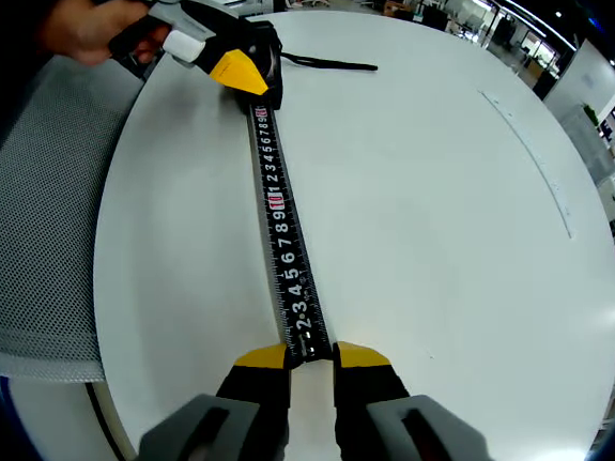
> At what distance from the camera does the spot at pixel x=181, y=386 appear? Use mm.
It's 108 mm away.
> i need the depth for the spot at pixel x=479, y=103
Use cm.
Depth: 24.3 cm.
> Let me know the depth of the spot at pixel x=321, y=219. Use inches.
The depth is 6.1 in.
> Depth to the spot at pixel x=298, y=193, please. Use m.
It's about 0.163 m away.
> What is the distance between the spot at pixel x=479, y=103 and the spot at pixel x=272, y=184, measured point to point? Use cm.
Roughly 36.3 cm in a straight line.
